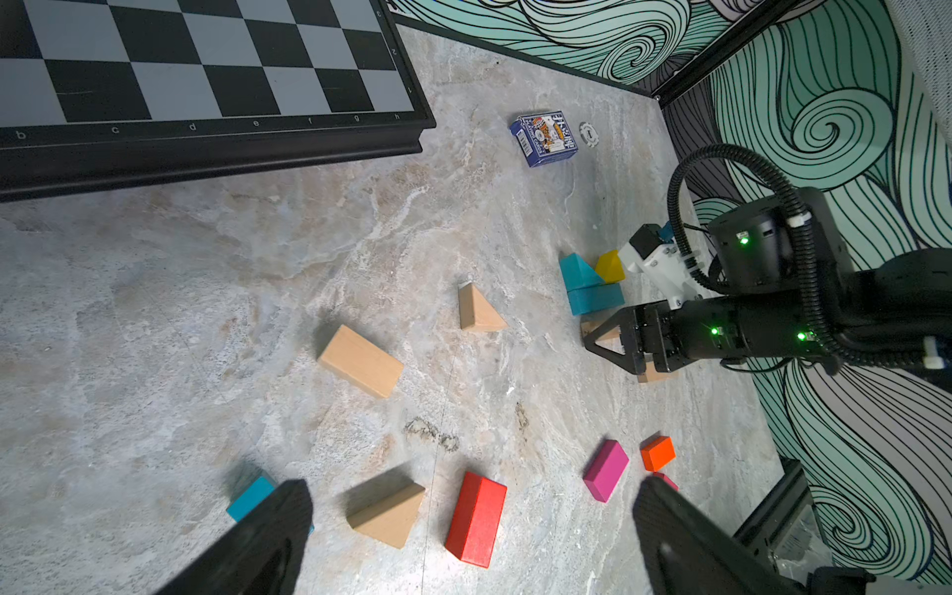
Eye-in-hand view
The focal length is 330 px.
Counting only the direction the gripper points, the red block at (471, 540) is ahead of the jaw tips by 0.096 metres.
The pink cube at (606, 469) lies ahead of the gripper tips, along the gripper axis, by 0.190 metres.
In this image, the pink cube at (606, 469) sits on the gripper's right.
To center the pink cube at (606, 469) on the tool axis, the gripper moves 0.152 metres to the right and 0.234 metres down.
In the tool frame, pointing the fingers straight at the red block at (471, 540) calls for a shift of 0.001 metres to the right and 0.192 metres down.
